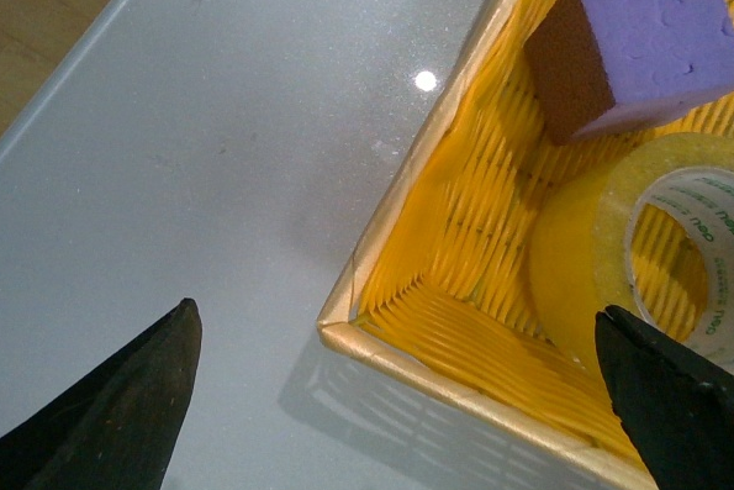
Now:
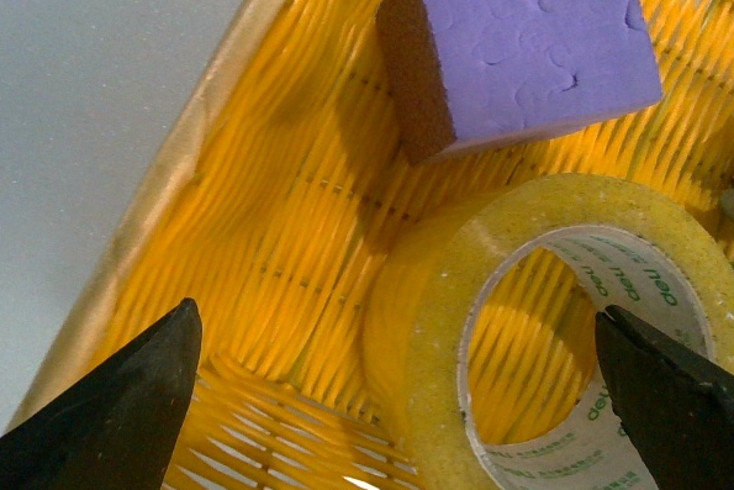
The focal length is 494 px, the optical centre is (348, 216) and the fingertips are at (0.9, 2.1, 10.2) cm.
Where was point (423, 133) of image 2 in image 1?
[576, 113]
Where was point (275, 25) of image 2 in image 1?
[498, 36]
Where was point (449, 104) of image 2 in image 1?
[609, 82]
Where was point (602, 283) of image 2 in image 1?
[708, 230]
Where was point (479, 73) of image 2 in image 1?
[627, 63]
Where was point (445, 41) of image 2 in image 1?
[604, 44]
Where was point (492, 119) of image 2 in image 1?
[639, 91]
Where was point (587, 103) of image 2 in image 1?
[701, 81]
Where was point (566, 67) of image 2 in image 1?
[685, 59]
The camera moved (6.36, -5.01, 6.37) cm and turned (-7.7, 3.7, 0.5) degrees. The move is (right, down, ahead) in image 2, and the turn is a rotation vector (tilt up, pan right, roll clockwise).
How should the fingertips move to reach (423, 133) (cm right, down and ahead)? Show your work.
Same point in image 1: (576, 113)
Lens distortion: small
Without the rotation = (576, 113) rotated by (7.7, -3.7, -0.5) degrees = (545, 43)
Disparity in x = 545 - 423 = 122 px
Pixels from centre = 545 - 348 = 197 px
Depth = (focal length · move right - pixels from centre · move ahead) / disparity = (494 · 6.36 - 197 · 6.37) / 122 = (3141.84 - 1254.89) / 122 = 1886.95 / 122 = 15.5 cm
Right of the camera = (x - centre x) · depth / focal length = (423 - 348) · 15.5 / 494 = 2.4 cm
Down from the camera = (y - centre y) · depth / focal length = (133 - 216) · 15.5 / 494 = -2.6 cm
From the fingertips = (right, down, depth) - fingertips = (2.4, -2.6, 15.5) - (0.9, 2.1, 10.2) = (1.5, -4.7, 5.3) cm
Would the fingertips close on that exact spot? no
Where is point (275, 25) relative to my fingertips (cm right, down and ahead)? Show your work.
Same point in image 1: (498, 36)
Lens distortion: small
Without the rotation = (498, 36) rotated by (7.7, -3.7, -0.5) degrees = (470, -41)
Disparity in x = 470 - 275 = 195 px
Pixels from centre = 470 - 348 = 122 px
Depth = (focal length · move right - pixels from centre · move ahead) / disparity = (494 · 6.36 - 122 · 6.37) / 195 = (3141.84 - 777.14) / 195 = 2364.7 / 195 = 12.1 cm
Right of the camera = (x - centre x) · depth / focal length = (275 - 348) · 12.1 / 494 = -1.8 cm
Down from the camera = (y - centre y) · depth / focal length = (25 - 216) · 12.1 / 494 = -4.7 cm
From the fingertips = (right, down, depth) - fingertips = (-1.8, -4.7, 12.1) - (0.9, 2.1, 10.2) = (-2.7, -6.8, 1.9) cm
Would the fingertips close on that exact spot? no
